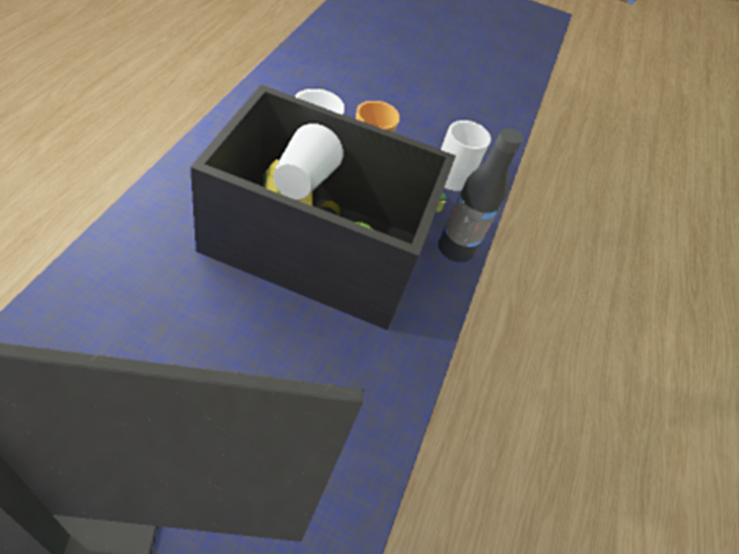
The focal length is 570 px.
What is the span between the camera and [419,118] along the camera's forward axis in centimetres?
110.5

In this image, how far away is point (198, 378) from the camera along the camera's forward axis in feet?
0.945

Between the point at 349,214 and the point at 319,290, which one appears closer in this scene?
the point at 319,290

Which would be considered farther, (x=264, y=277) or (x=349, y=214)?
(x=349, y=214)

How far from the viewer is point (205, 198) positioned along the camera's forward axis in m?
0.718

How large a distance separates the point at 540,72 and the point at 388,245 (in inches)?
32.77

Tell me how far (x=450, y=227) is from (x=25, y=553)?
0.650m

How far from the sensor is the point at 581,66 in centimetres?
258.9

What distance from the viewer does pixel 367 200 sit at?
2.928 ft

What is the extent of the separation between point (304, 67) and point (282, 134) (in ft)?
1.179

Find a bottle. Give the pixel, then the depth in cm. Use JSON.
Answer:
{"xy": [479, 200], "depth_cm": 79.5}

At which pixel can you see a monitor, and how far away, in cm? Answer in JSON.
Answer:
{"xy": [62, 456], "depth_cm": 38.8}

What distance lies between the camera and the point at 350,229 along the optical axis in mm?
673

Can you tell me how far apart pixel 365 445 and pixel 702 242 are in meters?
1.765

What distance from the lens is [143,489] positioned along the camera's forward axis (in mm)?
439

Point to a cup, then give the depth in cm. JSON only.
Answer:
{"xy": [308, 160], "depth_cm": 74.4}

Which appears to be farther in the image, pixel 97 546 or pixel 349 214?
pixel 349 214

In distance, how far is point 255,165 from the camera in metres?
0.890

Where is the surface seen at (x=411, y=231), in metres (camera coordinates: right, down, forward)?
(0.066, -0.075, 0.912)

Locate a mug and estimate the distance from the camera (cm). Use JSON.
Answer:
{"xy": [465, 154], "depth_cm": 93.6}

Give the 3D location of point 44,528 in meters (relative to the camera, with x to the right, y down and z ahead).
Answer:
(-0.286, 0.221, 0.496)
